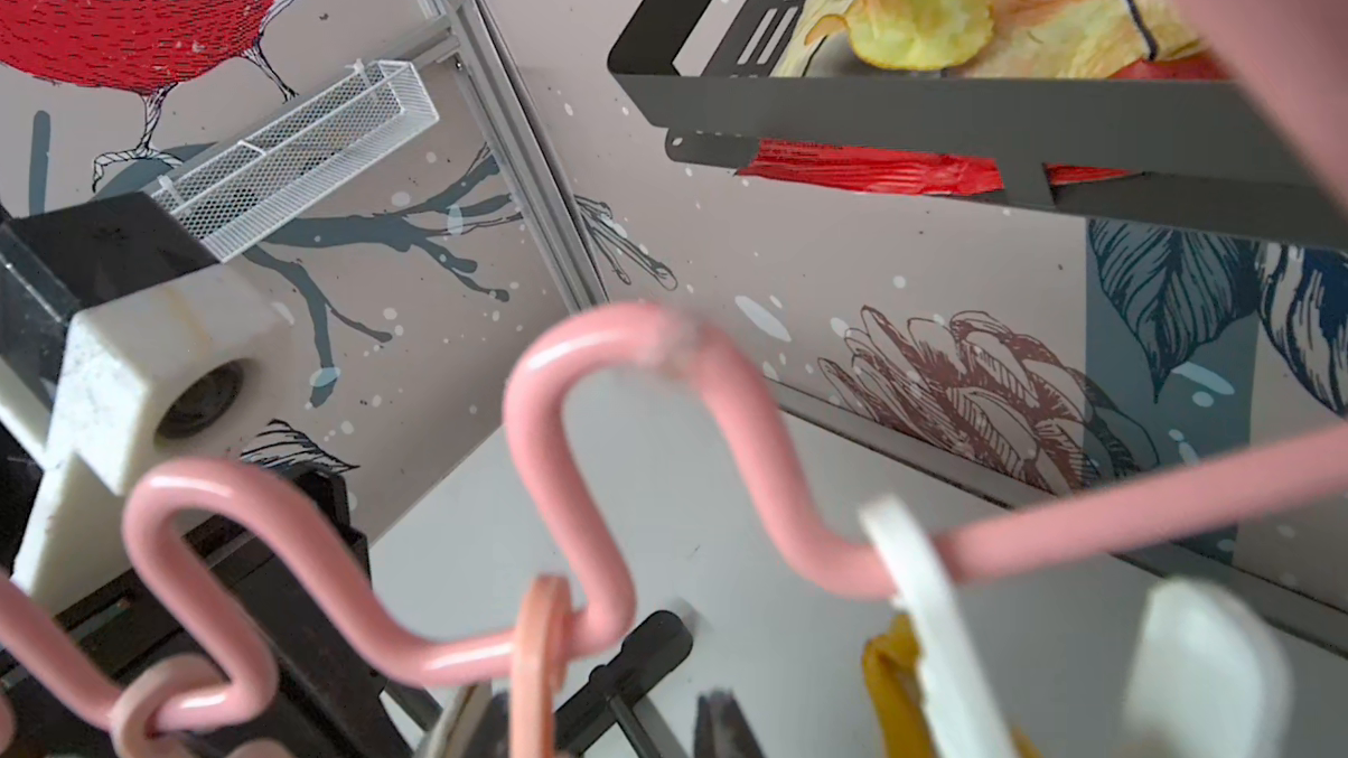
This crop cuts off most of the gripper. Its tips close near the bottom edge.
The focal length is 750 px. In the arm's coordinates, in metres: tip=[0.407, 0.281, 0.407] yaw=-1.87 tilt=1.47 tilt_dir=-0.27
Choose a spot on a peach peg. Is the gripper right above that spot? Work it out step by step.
Peach peg: pixel (541, 710)
Where the gripper would land: (608, 723)
Gap right in the picture ≈ -0.004 m
Gap up in the picture ≈ -0.005 m
Picture right, in the arm's axes = (cos(yaw), sin(yaw)) = (cos(-1.87), sin(-1.87)) = (-0.295, -0.956)
Picture up, in the arm's axes = (-sin(yaw), cos(yaw)) = (0.956, -0.295)
Move = gap right * picture right + gap up * picture up = -0.004 * (-0.295, -0.956) + (-0.005) * (0.956, -0.295) = (-0.004, 0.005) m
New position = tip + move = (0.407, 0.281) + (-0.004, 0.005) = (0.403, 0.286) m
Distance to move = sqrt((-0.004)^2 + 0.005^2) = 0.006 m
Lined up (within 0.02 m)? 0.006 < 0.02, so yes
